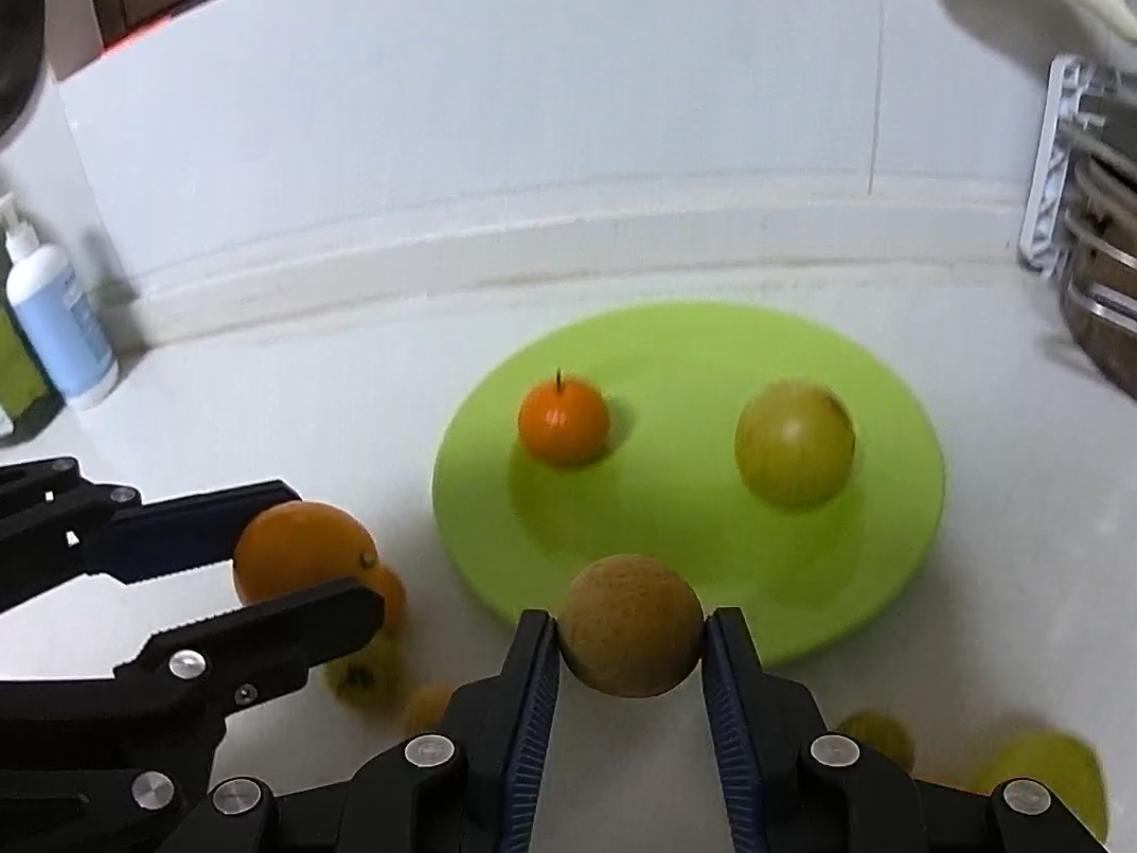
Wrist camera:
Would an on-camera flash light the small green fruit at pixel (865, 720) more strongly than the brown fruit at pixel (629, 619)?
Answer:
no
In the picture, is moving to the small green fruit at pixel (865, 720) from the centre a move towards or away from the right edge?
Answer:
towards
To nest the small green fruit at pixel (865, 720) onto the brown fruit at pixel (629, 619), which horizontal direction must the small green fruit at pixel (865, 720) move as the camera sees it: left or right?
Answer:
left
